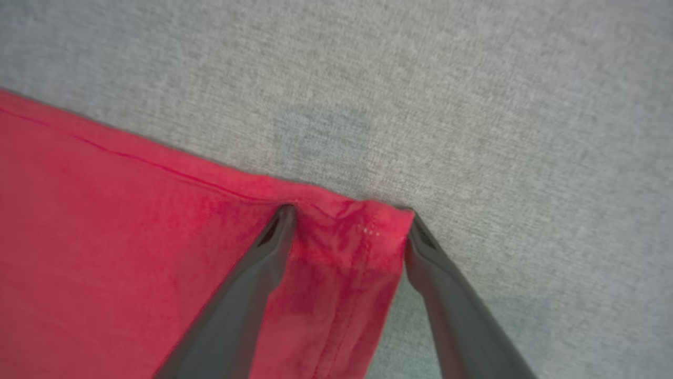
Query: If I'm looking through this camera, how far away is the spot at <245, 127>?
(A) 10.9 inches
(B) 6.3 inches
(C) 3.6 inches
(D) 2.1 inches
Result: C
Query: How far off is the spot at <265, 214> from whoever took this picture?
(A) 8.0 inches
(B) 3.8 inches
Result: B
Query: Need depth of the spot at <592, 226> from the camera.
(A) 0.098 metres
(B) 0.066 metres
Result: A
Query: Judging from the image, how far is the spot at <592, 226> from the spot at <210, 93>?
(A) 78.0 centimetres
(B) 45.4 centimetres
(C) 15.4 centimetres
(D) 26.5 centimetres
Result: C
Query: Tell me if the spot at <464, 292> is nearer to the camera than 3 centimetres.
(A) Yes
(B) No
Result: B
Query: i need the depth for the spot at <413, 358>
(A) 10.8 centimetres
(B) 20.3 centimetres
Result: A
